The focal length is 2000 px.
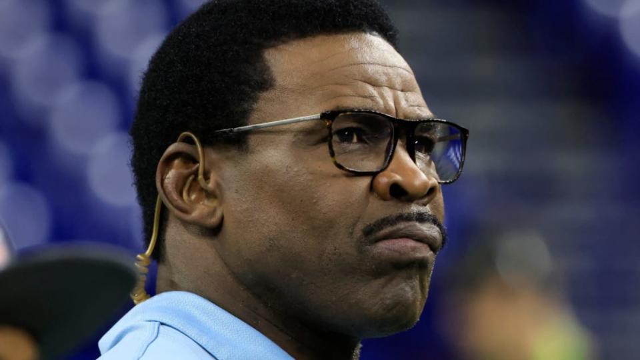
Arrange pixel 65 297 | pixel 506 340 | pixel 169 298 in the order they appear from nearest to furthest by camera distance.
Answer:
pixel 169 298, pixel 65 297, pixel 506 340

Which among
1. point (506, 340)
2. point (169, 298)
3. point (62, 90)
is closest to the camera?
point (169, 298)

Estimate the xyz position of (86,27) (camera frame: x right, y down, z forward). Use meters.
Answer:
(-1.43, -0.94, 12.26)

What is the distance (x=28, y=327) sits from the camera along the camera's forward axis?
505cm

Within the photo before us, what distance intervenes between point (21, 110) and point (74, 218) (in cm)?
129

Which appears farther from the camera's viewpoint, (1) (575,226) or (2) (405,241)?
(1) (575,226)

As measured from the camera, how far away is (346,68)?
4250 mm

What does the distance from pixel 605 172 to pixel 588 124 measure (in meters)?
0.61

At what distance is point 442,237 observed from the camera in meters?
4.27

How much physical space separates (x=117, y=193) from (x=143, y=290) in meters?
5.79

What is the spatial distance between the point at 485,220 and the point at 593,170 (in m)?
2.67

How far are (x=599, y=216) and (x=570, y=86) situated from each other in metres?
1.38

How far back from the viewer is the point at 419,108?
4457mm

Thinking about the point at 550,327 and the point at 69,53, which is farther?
the point at 69,53

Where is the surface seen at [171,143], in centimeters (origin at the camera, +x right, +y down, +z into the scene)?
(-32, -8, 435)

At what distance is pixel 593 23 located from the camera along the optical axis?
1418cm

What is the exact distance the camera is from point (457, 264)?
10.1m

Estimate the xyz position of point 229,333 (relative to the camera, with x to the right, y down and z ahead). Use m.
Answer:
(-0.17, 0.30, 3.87)

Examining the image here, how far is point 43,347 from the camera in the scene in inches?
206

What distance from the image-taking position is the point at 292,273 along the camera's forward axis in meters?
4.01

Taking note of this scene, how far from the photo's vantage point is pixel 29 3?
12.1 metres

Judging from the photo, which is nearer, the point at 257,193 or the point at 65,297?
the point at 257,193

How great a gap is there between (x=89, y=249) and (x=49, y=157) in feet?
20.4
